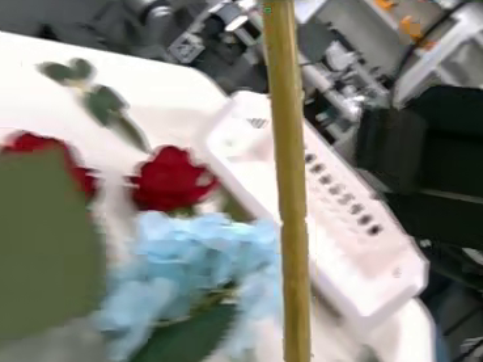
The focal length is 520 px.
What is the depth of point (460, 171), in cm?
18.4
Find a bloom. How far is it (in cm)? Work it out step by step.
Pixel: (169, 177)
Opposite edges: (146, 162), (190, 206)
Size in pixels = sqrt((190 - 146)**2 + (206 - 162)**2) = 62 px
Real size ~ 6.3 cm
Distance from the camera = focal length * real size / size in pixels = 520 * 6.3 / 62 = 52.8 cm
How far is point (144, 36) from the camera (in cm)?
215.2
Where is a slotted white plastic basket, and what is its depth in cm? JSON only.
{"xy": [356, 253], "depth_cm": 92.1}
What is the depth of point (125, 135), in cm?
64.1
